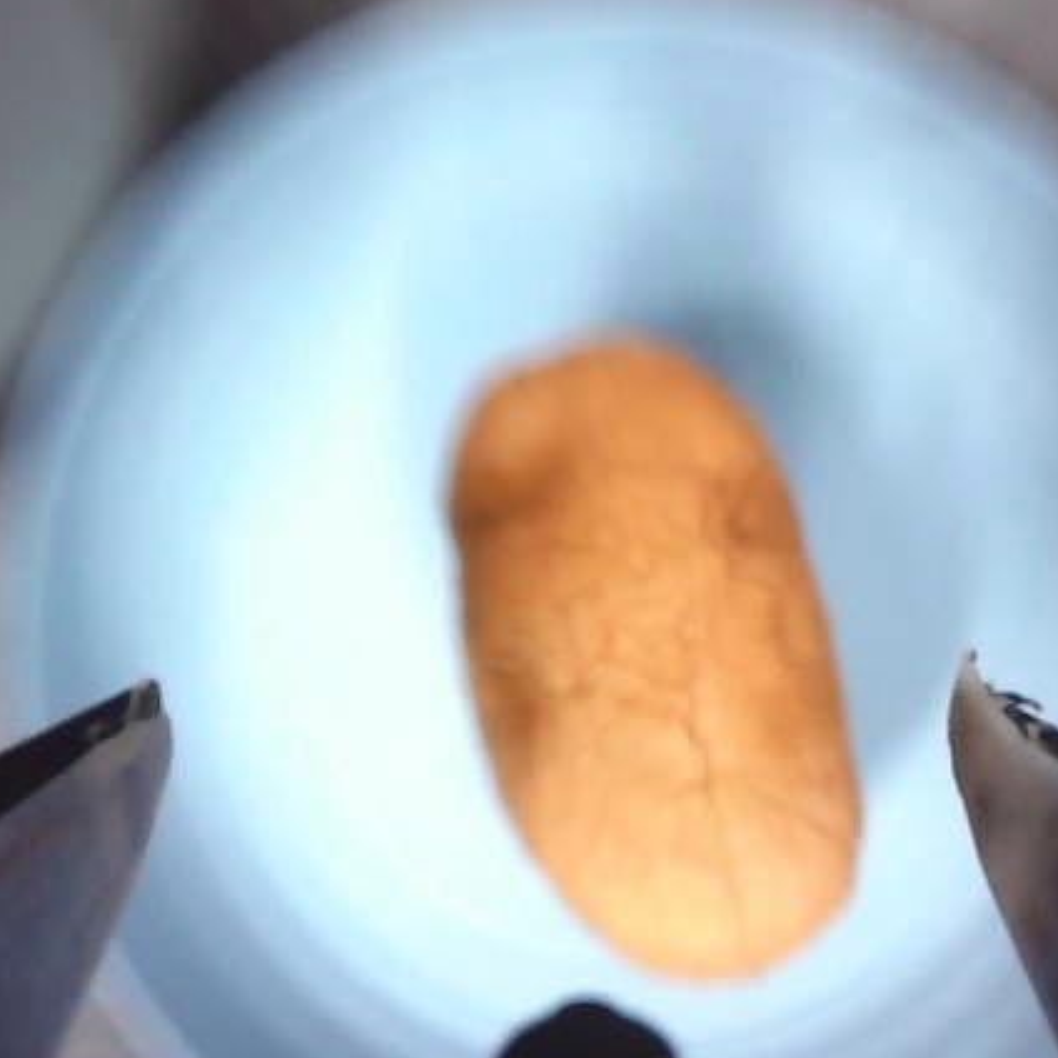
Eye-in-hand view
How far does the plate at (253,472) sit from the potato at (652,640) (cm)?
Approximately 9.5 centimetres
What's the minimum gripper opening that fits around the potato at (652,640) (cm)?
Approximately 5.1 centimetres
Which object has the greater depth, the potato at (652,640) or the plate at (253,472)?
The plate
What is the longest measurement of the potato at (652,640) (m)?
Approximately 0.092 metres
